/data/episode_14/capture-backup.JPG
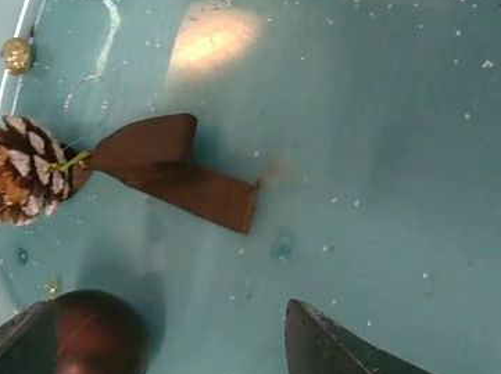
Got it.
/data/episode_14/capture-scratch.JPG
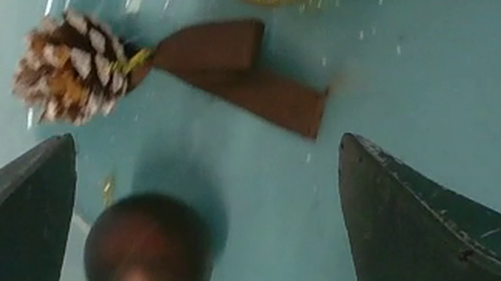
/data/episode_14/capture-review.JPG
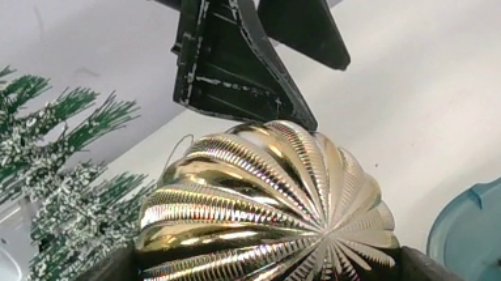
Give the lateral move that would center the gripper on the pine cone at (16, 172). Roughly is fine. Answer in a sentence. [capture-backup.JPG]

Seen from the wrist camera, the pine cone at (16, 172) is offset from the fingertips by 6 cm to the left.

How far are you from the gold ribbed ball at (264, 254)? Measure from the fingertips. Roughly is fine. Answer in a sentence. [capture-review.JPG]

The separation between the fingertips and the gold ribbed ball at (264, 254) measures 3 cm.

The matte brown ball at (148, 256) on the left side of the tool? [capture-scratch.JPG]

Yep

